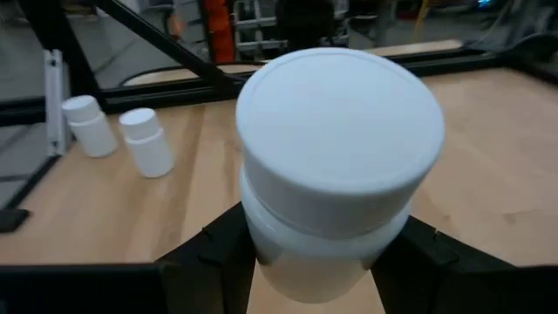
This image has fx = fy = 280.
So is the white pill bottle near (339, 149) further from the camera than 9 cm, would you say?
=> No
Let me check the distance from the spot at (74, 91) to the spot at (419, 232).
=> 50.9 cm
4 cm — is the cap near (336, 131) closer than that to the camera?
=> No
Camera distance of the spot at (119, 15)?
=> 39.4 cm
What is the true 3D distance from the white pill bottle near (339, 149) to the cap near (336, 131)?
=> 0.4 cm
